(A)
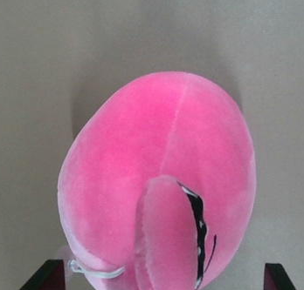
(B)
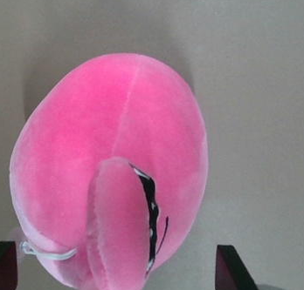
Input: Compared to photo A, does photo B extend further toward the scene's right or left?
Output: right
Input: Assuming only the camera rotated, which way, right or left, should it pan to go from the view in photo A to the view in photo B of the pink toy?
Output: right
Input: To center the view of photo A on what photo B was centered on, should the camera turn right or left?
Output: right
